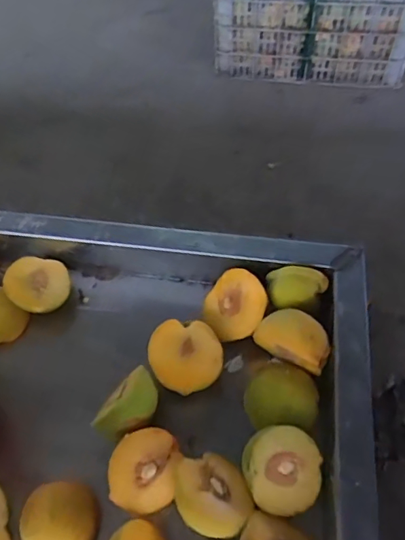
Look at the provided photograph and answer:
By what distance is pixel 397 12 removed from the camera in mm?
1070

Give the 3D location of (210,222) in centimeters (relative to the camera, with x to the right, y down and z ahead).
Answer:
(1.9, -11.3, 112.6)

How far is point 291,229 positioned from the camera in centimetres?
106.8

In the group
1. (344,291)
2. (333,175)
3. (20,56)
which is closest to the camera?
(344,291)

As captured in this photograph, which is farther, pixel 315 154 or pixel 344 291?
pixel 315 154

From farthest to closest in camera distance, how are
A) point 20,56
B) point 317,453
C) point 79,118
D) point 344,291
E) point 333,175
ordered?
point 20,56 → point 79,118 → point 333,175 → point 344,291 → point 317,453

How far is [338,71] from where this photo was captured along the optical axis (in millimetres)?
1233

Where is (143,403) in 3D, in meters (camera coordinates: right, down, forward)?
(-0.047, 0.104, 0.380)

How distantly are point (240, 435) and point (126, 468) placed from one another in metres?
0.115

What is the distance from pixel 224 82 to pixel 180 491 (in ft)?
3.884

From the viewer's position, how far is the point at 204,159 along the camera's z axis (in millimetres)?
1221

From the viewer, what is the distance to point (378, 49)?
116.1cm

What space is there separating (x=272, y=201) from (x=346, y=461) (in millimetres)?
813

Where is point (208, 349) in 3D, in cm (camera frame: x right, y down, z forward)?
(0.4, 6.7, 40.7)

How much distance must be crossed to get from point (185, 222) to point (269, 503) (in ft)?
2.737

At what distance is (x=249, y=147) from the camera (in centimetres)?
119.5

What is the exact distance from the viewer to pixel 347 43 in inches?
45.90

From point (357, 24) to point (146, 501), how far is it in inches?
45.10

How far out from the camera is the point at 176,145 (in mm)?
1216

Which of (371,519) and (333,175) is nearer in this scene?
(371,519)

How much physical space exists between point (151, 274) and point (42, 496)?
0.216m

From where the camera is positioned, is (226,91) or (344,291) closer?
(344,291)

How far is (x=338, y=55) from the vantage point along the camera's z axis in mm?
1197
